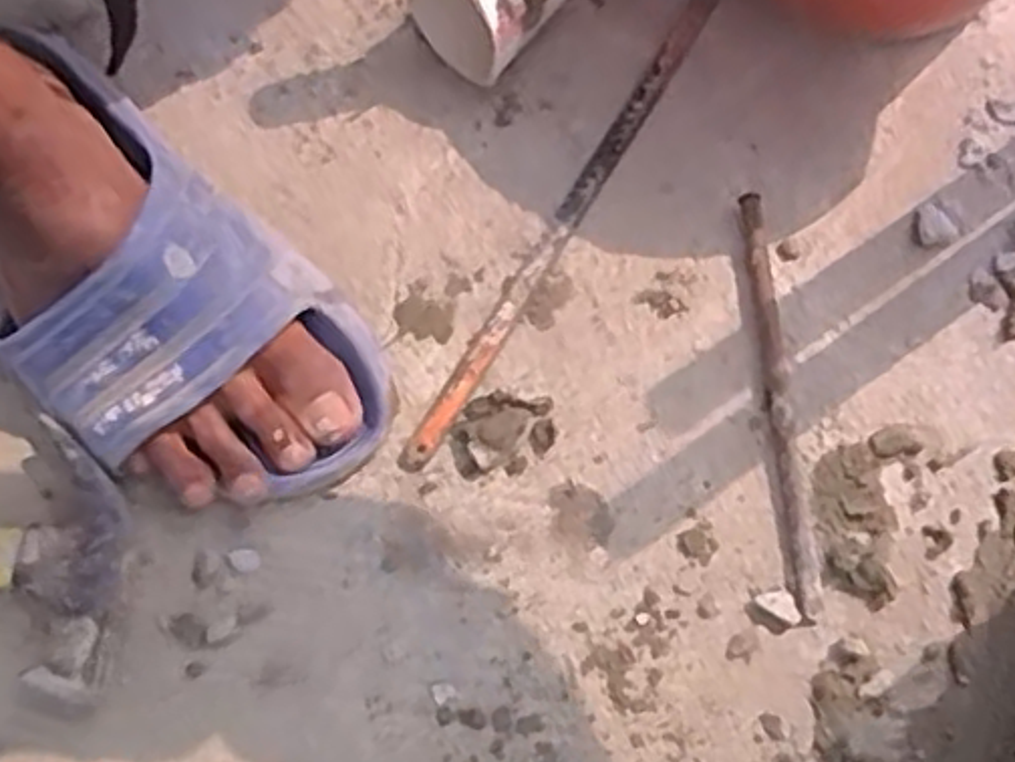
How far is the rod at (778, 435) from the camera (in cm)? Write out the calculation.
Edges: (740, 194), (813, 622)
True span ≈ 19.5 cm
Span in pixels = √((813 − 740)² + (622 − 194)²) = 434 px
Focal length ≈ 1120 px
Distance from the camera = focal length × true span / span in pixels = 1120 × 19.5 / 434 = 50.3 cm
